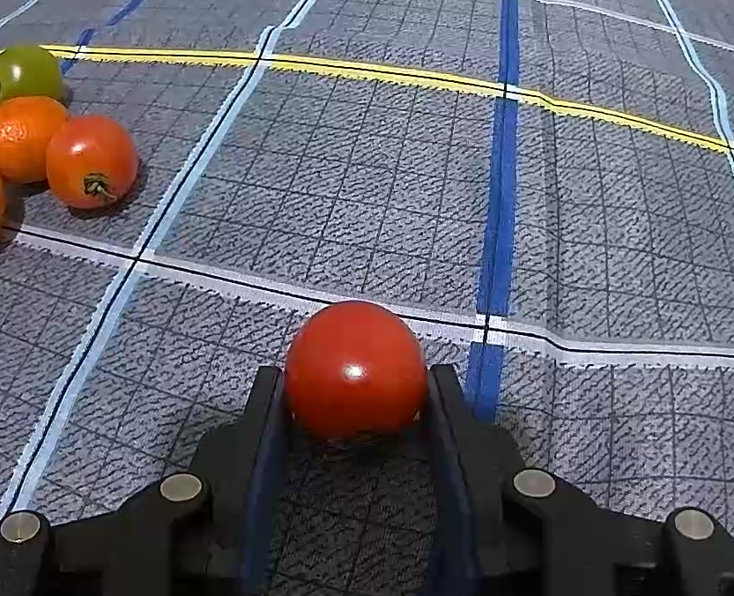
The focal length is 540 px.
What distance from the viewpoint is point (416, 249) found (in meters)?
0.16

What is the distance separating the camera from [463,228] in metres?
0.16

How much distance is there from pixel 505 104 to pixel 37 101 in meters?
0.18

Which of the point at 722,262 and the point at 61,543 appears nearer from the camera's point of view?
the point at 61,543

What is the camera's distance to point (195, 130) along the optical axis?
0.19 metres

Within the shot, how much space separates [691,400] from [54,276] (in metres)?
0.19

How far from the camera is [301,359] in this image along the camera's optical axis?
110 mm

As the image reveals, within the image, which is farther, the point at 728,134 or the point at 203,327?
the point at 728,134

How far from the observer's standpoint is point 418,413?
11.8 cm

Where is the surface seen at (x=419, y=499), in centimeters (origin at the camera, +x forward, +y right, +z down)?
(11.6, 1.2, 4.6)

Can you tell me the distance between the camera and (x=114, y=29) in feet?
0.78

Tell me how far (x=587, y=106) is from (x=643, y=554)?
0.589 feet

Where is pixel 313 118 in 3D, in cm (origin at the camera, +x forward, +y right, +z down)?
(19.0, -2.0, -6.6)

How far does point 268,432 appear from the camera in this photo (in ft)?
0.31

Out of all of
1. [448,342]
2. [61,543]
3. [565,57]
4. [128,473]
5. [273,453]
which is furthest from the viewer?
[565,57]

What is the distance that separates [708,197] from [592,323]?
82 millimetres

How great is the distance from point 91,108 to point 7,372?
0.405 ft

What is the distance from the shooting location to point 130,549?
63mm

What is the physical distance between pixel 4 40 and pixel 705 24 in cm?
43.2

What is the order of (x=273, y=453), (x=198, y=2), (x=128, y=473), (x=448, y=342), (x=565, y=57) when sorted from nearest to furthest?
(x=273, y=453)
(x=128, y=473)
(x=448, y=342)
(x=565, y=57)
(x=198, y=2)

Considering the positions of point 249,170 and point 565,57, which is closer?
point 249,170

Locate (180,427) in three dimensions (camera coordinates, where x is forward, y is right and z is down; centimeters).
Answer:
(12.5, -4.6, 3.2)

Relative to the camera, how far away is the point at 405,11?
0.786 ft
